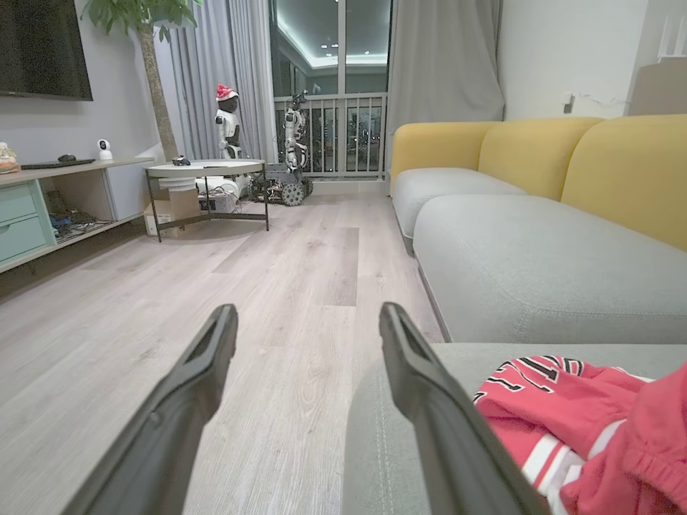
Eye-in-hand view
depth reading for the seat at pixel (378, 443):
0.38 metres.
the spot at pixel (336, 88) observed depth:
3.85 metres.
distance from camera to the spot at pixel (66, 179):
1.97 metres.
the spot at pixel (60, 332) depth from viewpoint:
1.19 metres.
